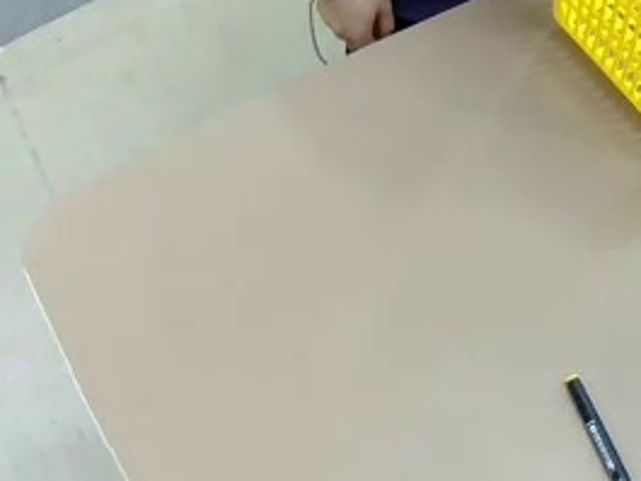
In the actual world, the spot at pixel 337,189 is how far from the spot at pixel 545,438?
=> 0.234m.
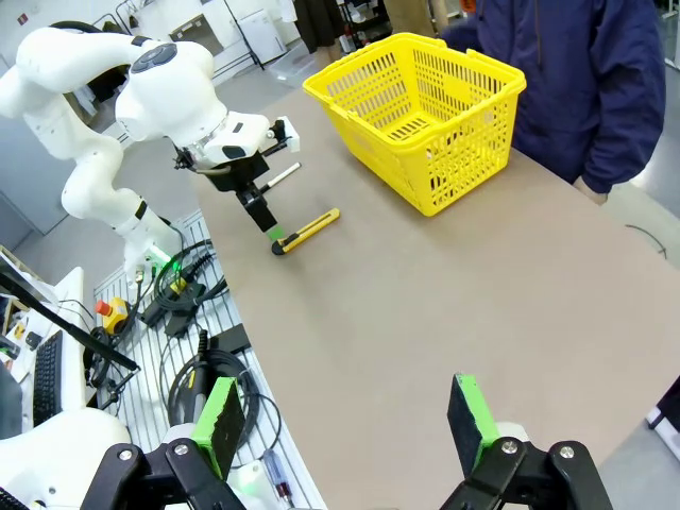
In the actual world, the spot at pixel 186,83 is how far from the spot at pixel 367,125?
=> 0.255m.
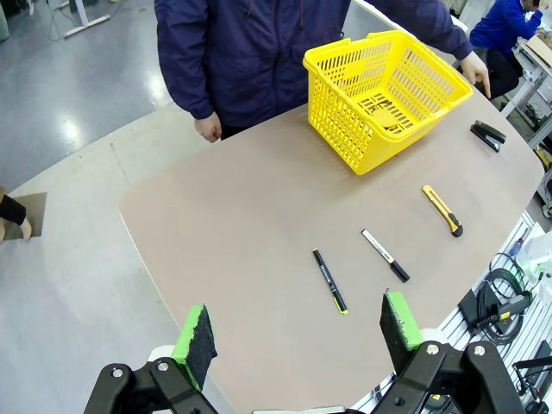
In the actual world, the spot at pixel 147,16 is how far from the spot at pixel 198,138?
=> 1.680m.
